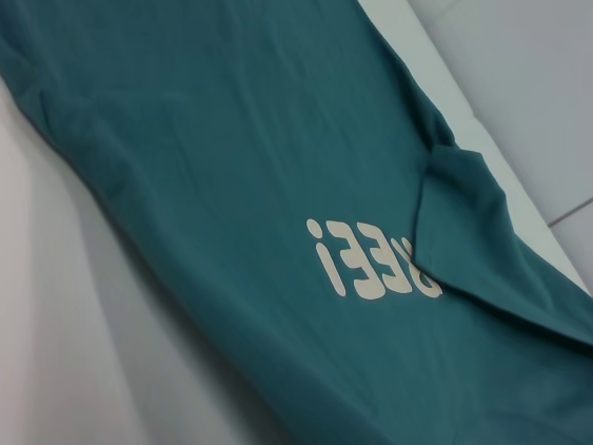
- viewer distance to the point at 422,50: 911 millimetres
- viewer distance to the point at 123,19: 346 millimetres
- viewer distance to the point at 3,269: 210 millimetres
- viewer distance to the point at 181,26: 390 millimetres
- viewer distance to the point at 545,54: 911 millimetres
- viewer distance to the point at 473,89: 968 millimetres
